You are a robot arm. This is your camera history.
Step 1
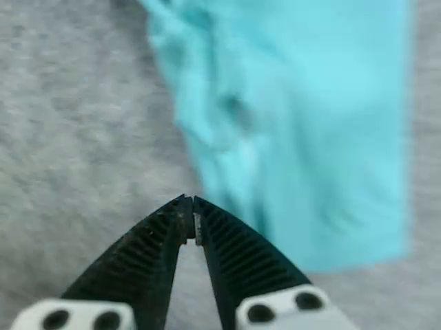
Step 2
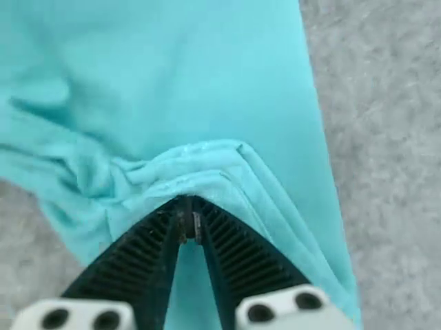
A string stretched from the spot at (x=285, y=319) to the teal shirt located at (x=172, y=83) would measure 8.8 cm.
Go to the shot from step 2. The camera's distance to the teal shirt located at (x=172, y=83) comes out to 12.0 cm.
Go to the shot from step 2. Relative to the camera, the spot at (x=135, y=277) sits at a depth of 8.7 cm.
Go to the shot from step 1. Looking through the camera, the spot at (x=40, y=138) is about 15.4 cm away.
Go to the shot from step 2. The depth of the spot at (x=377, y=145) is 14.4 cm.
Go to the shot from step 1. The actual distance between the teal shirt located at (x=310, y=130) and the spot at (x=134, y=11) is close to 10.5 cm.
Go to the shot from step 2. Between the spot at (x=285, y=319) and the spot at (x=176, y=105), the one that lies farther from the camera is the spot at (x=176, y=105).
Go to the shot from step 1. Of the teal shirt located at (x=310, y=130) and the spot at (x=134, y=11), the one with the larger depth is the teal shirt located at (x=310, y=130).
